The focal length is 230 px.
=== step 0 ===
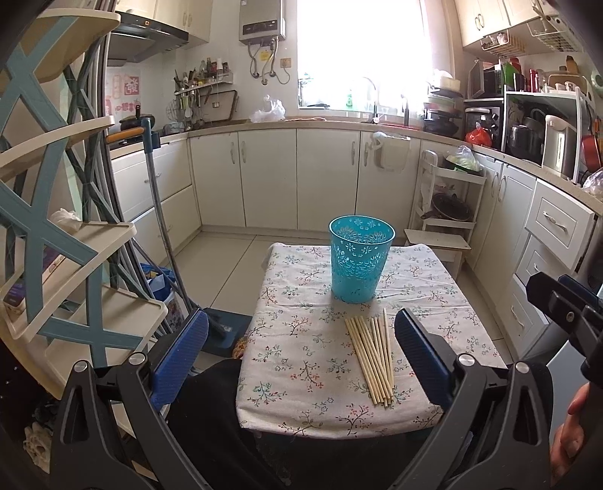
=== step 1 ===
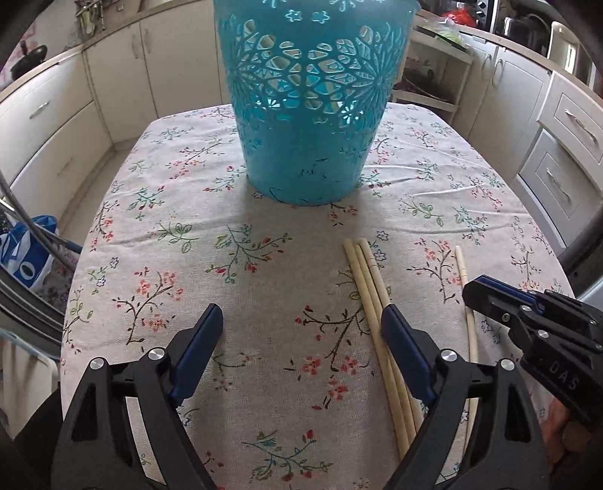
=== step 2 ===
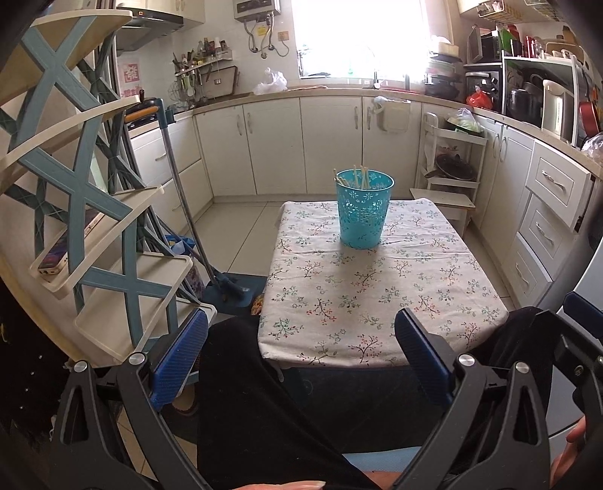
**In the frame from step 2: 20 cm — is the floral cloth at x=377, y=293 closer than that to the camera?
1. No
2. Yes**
1

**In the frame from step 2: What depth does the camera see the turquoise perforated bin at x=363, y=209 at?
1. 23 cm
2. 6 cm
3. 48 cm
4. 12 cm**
3

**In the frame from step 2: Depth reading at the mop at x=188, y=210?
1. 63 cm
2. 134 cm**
1

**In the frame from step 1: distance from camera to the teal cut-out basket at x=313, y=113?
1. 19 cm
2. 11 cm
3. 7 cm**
2

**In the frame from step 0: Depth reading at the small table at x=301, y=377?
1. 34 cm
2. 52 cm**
1

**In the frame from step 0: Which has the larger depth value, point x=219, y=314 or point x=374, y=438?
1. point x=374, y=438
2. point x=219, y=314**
2

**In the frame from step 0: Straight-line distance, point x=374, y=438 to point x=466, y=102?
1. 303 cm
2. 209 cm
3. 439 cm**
2

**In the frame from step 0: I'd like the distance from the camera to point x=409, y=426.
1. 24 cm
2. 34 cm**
1

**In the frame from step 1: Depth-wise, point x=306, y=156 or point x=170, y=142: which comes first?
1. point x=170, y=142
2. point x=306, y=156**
2

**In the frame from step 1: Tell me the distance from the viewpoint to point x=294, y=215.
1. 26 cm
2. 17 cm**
2

